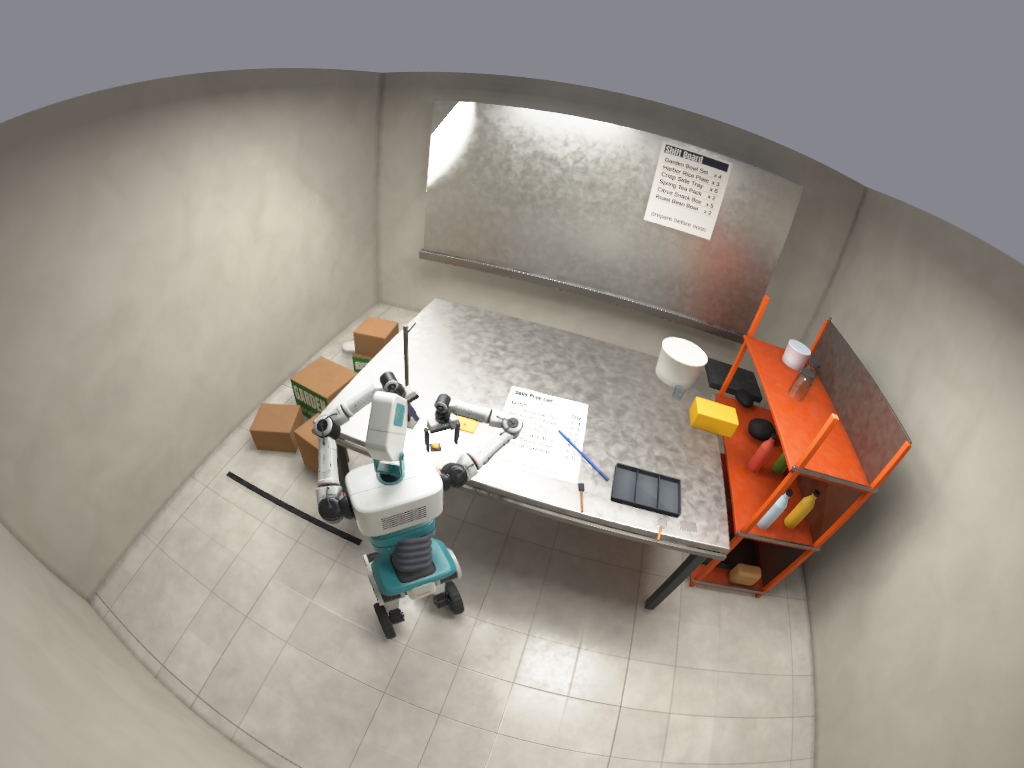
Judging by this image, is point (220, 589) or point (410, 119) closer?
point (220, 589)

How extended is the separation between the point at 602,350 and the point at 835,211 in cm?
259.6

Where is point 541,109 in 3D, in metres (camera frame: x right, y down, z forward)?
(0.251, -2.334, 2.938)

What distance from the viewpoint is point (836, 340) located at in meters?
2.135

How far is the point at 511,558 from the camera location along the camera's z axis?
235.4cm

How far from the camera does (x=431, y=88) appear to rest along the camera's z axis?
9.906ft

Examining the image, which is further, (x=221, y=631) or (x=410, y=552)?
(x=221, y=631)

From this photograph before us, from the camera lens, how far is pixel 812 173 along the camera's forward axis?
2507 millimetres

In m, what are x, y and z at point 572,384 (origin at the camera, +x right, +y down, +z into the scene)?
(0.357, 0.003, 2.398)

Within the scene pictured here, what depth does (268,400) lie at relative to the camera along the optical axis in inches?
121.51

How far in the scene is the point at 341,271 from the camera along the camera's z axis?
3689mm

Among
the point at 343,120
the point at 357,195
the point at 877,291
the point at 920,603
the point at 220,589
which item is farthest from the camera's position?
the point at 357,195

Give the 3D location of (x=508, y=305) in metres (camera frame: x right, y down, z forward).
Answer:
(-0.036, -0.806, 4.153)

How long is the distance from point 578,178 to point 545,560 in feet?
9.186

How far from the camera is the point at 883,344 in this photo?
208.7 centimetres

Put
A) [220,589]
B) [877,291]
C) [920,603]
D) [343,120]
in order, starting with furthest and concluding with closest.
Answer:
1. [343,120]
2. [877,291]
3. [220,589]
4. [920,603]

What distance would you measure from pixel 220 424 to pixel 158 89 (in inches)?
93.85

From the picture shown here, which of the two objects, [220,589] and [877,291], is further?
[877,291]

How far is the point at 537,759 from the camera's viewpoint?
4.610ft

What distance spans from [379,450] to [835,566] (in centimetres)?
295.4

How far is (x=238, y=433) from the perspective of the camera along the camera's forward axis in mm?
2746

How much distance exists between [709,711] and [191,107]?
456.8 centimetres

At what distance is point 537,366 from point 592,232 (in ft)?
4.659
